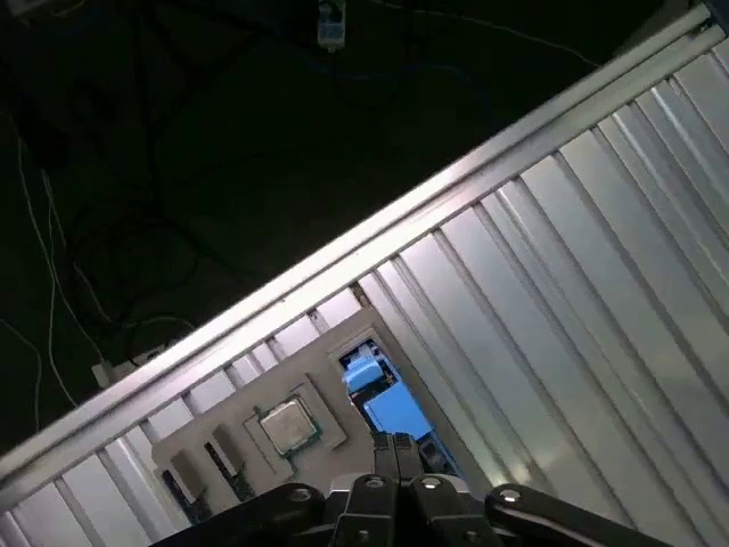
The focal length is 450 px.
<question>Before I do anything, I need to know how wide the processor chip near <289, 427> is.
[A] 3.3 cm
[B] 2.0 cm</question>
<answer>A</answer>
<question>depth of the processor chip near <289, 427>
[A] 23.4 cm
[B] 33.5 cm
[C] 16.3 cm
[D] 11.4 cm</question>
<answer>B</answer>
